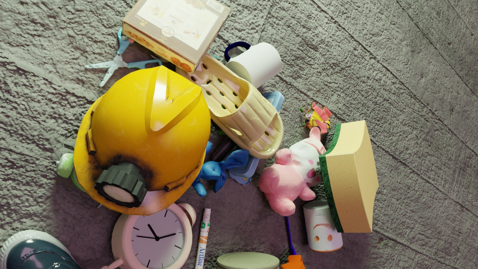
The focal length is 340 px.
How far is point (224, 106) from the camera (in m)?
0.61
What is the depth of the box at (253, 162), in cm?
75.3
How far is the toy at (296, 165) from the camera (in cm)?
79.6
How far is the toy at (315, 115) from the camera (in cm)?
87.6
